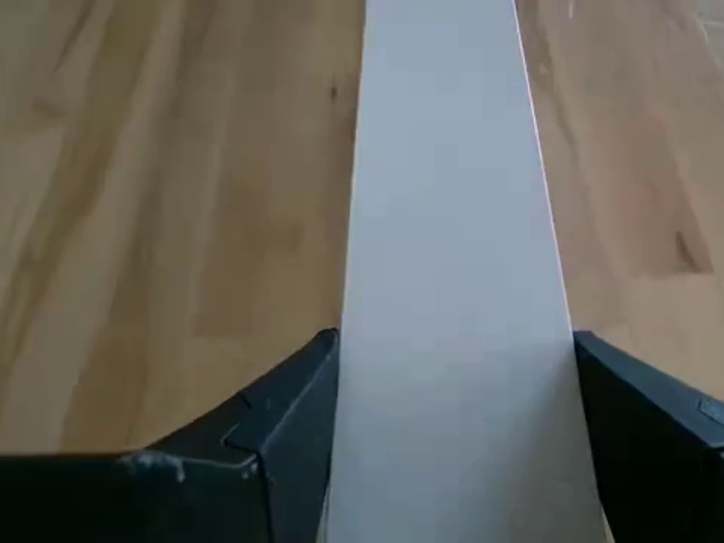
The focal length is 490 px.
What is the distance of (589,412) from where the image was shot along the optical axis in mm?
86

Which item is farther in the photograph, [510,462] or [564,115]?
[564,115]

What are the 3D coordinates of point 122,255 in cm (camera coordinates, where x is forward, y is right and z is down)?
(22.8, -10.6, -0.7)

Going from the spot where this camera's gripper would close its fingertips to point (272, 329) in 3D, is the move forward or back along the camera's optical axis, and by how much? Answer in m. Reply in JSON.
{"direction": "forward", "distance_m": 0.093}

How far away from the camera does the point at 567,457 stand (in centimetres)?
7.9

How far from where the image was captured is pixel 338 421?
3.44 inches

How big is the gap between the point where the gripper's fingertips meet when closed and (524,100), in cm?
6.7

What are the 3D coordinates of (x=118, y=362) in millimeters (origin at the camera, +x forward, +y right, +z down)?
(205, -97, 37)

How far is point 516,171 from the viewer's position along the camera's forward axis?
11.0 cm

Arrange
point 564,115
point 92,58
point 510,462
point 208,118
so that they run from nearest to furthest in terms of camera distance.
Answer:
point 510,462
point 564,115
point 208,118
point 92,58

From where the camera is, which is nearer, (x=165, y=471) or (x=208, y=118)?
(x=165, y=471)

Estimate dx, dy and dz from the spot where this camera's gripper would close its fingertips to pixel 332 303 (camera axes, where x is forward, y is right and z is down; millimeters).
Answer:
(94, -33, -6)

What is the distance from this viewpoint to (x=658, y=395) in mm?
69

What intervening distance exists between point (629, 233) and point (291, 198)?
0.491 feet

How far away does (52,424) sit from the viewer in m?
0.197

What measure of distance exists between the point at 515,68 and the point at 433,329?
78 millimetres

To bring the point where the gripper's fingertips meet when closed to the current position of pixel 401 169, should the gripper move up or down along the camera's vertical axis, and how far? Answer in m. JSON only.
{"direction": "up", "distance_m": 0.042}

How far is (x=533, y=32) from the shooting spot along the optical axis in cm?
25.7

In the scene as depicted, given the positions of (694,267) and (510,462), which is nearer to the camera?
(510,462)

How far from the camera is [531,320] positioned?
0.092m

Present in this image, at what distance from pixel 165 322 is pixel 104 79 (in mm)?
161

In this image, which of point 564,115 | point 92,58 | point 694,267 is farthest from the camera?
point 92,58

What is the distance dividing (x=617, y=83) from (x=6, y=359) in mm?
303

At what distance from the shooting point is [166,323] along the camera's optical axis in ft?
0.686

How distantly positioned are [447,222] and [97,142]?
228 mm

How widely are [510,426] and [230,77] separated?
25.1cm

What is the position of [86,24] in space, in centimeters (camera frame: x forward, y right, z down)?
(31.1, -16.5, -14.9)
